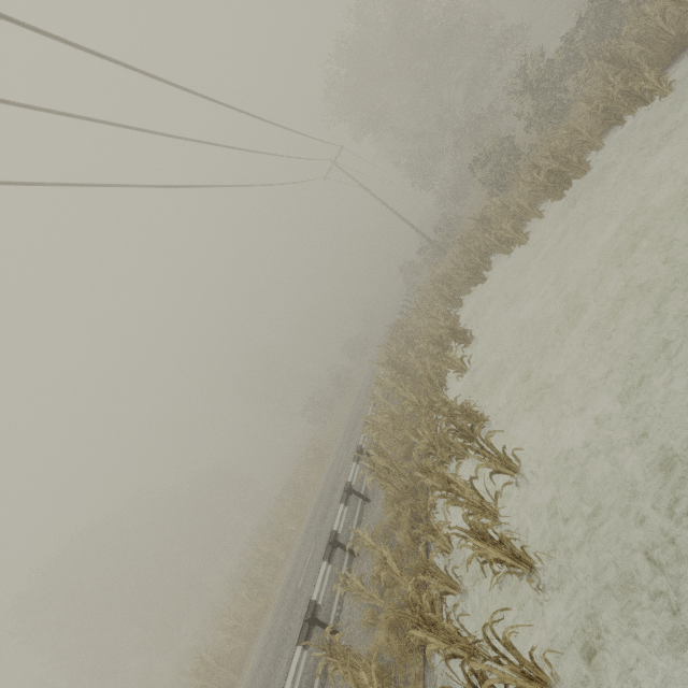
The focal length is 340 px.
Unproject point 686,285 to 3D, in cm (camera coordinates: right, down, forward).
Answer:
(591, -101, 594)

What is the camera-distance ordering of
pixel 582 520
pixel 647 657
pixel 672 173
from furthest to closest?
1. pixel 672 173
2. pixel 582 520
3. pixel 647 657

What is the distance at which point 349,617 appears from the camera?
27.3ft

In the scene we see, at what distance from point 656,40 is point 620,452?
13204 mm

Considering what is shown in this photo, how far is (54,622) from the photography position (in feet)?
104

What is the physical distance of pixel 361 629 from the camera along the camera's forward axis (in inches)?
297

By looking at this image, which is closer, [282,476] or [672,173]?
[672,173]

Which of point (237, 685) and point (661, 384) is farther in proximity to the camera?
point (237, 685)

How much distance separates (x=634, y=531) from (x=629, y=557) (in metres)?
0.33

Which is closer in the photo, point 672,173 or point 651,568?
point 651,568

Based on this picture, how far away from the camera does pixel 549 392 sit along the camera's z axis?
7648 millimetres

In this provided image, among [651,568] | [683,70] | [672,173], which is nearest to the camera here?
[651,568]

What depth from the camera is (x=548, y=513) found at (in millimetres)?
5836

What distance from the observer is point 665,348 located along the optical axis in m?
5.59

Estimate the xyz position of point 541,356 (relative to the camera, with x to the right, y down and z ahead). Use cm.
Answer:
(505, 32, 880)

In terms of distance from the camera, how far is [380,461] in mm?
9039

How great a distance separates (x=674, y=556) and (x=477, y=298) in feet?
42.5

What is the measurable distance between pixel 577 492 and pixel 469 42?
31.4 meters

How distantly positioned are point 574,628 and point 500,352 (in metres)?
7.80

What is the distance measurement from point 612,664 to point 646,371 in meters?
4.14

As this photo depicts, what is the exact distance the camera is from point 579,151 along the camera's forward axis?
39.9 ft

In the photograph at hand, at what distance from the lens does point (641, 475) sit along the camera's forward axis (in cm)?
479

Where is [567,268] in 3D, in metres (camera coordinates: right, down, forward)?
(6.63, -2.25, 10.22)
